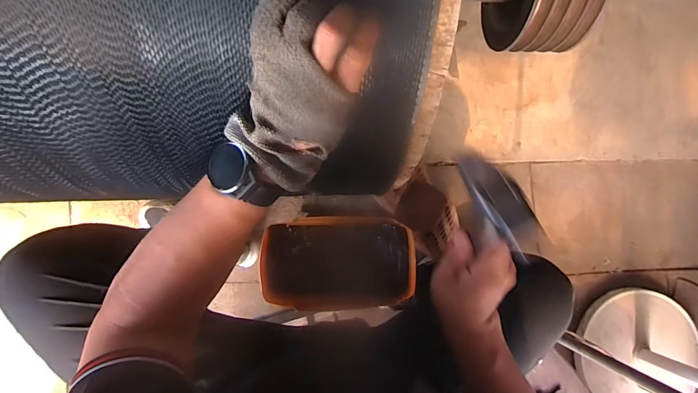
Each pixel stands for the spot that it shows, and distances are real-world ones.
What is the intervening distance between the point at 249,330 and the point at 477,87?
31.33 inches

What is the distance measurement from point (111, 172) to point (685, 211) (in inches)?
50.99

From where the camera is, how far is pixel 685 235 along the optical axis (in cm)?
99.4

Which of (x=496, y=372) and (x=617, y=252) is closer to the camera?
(x=496, y=372)

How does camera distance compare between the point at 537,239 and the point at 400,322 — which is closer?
the point at 400,322

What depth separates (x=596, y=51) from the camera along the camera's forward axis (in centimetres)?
98.7

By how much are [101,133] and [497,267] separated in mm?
396

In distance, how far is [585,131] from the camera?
973 mm

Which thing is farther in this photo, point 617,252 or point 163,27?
point 617,252

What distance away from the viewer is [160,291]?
33.2 cm

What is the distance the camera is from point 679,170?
983 millimetres

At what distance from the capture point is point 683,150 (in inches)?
38.64

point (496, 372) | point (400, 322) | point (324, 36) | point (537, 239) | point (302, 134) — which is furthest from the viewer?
point (537, 239)

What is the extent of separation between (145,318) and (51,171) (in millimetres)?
214

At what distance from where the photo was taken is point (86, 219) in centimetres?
86.1

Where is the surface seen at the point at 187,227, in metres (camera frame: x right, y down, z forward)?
(-0.143, 0.027, 0.331)

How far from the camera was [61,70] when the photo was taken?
1.028ft

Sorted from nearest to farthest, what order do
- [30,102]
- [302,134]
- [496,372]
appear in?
[302,134], [30,102], [496,372]

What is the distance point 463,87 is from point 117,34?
2.761 feet

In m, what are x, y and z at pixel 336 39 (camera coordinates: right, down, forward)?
(-0.009, -0.106, 0.252)

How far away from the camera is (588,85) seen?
973 millimetres

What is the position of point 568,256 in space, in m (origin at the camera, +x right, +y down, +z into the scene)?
(0.555, 0.152, 0.946)

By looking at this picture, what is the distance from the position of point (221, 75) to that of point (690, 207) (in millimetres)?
1227
